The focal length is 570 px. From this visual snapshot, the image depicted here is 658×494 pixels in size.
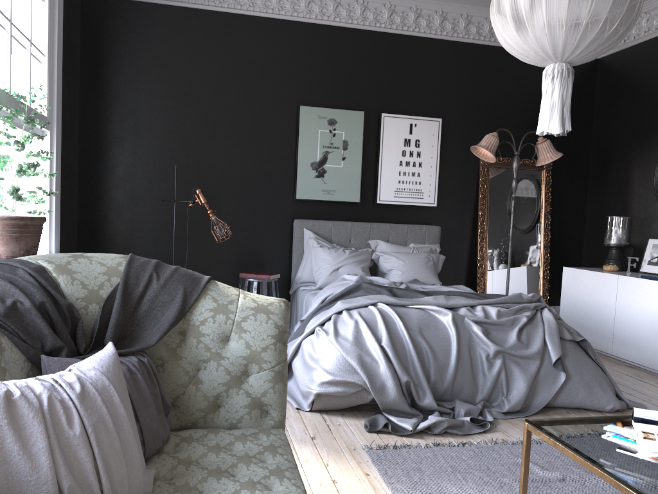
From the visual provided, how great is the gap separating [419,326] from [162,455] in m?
2.46

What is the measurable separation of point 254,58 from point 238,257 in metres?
2.23

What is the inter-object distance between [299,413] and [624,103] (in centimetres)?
558

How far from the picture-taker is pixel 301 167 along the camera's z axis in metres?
6.51

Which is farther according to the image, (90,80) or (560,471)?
(90,80)

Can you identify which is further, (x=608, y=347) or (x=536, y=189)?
(x=536, y=189)

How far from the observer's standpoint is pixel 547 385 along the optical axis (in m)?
4.16

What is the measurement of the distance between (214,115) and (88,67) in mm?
1367

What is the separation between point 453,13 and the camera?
6747 millimetres

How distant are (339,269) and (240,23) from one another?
2.94m

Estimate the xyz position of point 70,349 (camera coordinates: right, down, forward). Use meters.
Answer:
(-0.92, 0.32, 2.03)

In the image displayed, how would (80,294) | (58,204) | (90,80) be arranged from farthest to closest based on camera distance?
(90,80) → (58,204) → (80,294)

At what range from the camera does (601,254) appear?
23.4ft

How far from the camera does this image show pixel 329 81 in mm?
6554

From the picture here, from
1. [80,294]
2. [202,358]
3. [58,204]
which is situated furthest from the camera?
[58,204]

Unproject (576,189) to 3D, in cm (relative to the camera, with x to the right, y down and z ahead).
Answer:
(320, -89, 737)

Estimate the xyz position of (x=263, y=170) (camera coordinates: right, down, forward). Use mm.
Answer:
(-748, -994, 6471)

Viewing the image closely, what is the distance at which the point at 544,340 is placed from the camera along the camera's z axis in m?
4.29

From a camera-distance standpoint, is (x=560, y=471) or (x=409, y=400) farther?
(x=409, y=400)

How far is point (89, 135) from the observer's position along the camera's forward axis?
19.8 ft

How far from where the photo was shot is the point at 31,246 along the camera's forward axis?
3.43 m

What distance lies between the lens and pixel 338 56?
655 cm

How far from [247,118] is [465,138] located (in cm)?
266
